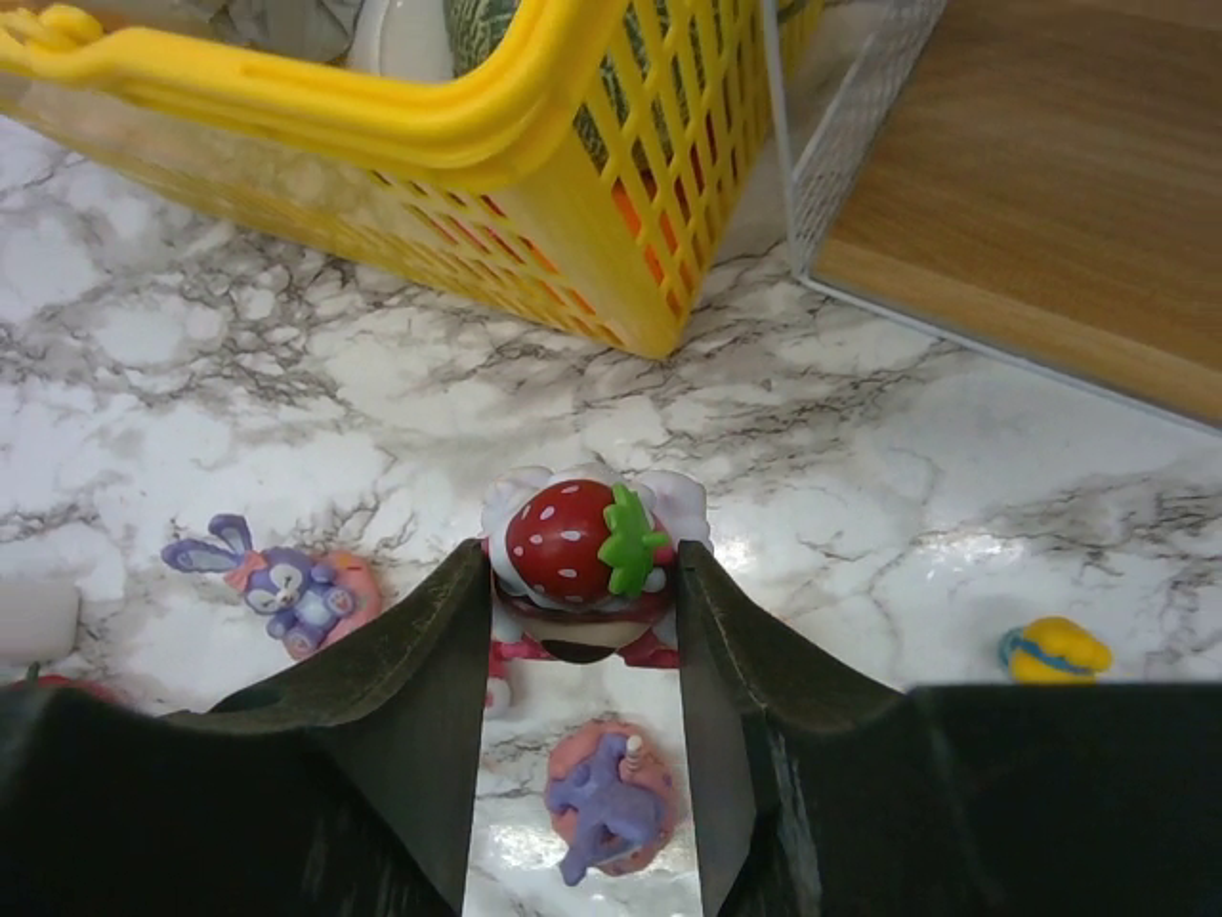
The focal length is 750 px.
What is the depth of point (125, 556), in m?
0.464
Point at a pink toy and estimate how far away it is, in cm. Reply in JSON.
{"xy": [613, 801], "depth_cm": 29.9}
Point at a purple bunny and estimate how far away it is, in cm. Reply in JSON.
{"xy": [281, 583], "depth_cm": 37.4}
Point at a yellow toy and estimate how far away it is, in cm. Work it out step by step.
Position in the image: (1051, 650)
Edge pixels: (999, 650), (1108, 650)
Apparent size = 1108 - 999 = 109 px
Real size ≈ 4.0 cm
Depth = focal length × real size / apparent size = 750 × 4.0 / 109 = 27.5 cm
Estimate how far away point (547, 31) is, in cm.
14.8
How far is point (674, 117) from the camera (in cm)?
25.8
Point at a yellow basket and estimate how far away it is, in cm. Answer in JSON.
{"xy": [464, 186], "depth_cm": 17.4}
